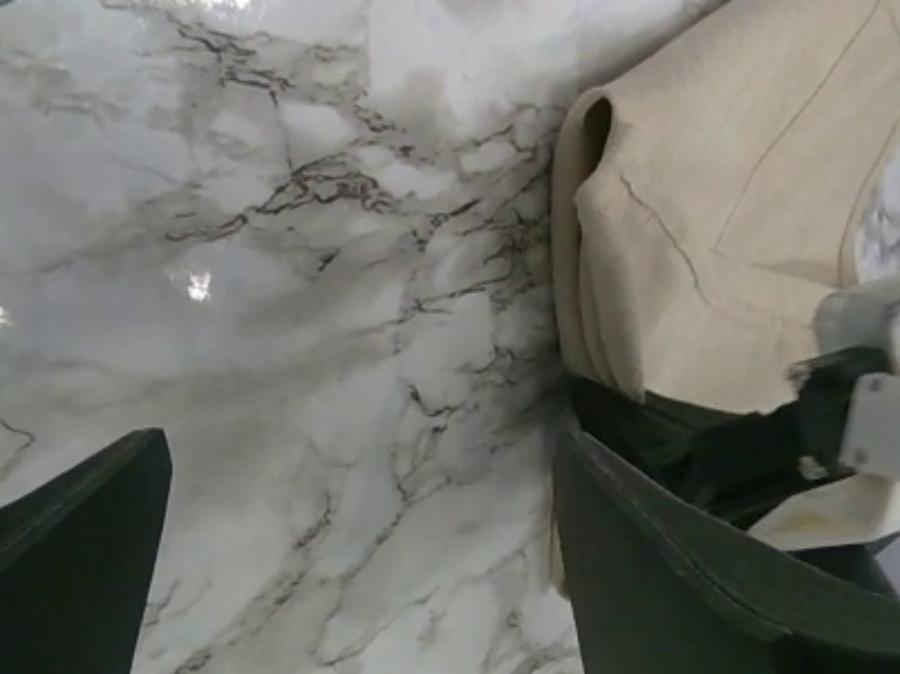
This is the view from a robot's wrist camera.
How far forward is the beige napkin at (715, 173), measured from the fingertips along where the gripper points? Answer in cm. 19.2 cm
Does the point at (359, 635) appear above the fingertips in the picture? no
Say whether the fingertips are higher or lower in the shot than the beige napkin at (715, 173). lower
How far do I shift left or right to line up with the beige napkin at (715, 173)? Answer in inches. 5.2 in to the right
